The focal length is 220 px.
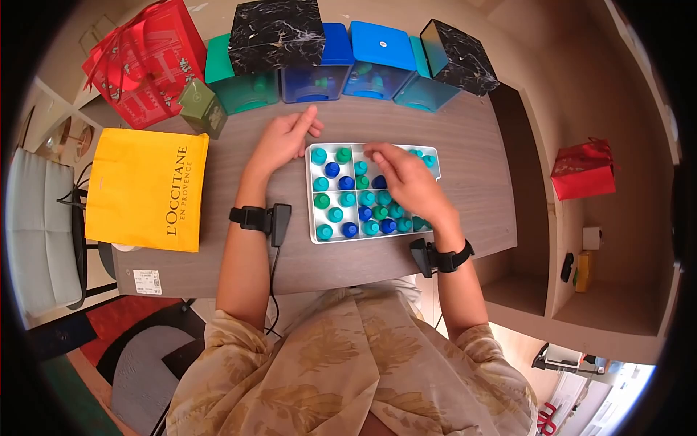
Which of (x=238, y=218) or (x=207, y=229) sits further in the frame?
(x=207, y=229)

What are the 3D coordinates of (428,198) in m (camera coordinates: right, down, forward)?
(0.114, -0.023, 0.302)

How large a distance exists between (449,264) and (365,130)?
29.6cm

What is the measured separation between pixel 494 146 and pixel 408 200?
1.399 ft

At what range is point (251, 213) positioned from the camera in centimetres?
31.7

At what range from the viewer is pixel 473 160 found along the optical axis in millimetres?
488

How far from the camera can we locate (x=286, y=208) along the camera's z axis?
1.143 feet

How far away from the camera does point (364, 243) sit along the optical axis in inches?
16.06

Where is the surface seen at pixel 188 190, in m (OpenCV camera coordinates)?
(-0.245, -0.036, 0.278)

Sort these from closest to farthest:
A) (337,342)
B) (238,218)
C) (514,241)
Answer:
(337,342)
(238,218)
(514,241)

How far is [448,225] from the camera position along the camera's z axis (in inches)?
12.04

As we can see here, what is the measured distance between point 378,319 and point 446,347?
125 millimetres

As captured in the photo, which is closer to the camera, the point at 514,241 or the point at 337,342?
the point at 337,342

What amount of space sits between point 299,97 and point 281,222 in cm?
24.4

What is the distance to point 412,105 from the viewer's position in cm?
44.8

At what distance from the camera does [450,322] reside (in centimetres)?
35.6

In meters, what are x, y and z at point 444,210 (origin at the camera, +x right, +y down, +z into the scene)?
(0.142, -0.006, 0.306)

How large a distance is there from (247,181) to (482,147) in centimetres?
56.4

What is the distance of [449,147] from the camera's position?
1.545 ft

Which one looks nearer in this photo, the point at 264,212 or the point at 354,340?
the point at 354,340

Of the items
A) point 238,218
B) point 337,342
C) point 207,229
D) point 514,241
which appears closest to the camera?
point 337,342

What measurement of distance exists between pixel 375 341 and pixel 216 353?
21.5cm

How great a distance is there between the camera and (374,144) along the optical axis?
33.9 centimetres
